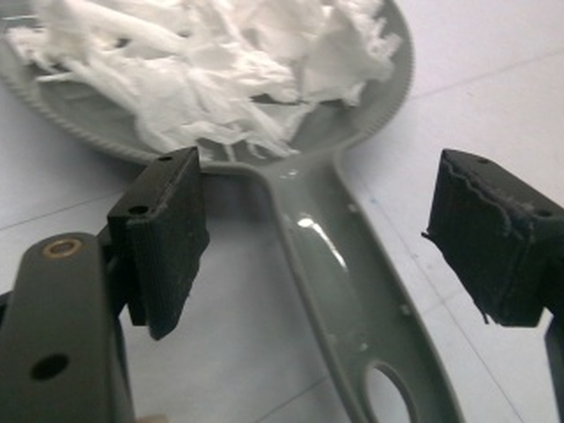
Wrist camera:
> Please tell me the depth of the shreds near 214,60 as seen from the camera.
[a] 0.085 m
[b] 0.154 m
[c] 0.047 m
b
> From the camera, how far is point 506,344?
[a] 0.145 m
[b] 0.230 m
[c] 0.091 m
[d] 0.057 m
a
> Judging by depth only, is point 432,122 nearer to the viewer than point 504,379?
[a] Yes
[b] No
b
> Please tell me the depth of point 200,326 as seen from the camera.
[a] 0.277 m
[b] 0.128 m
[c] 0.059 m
b
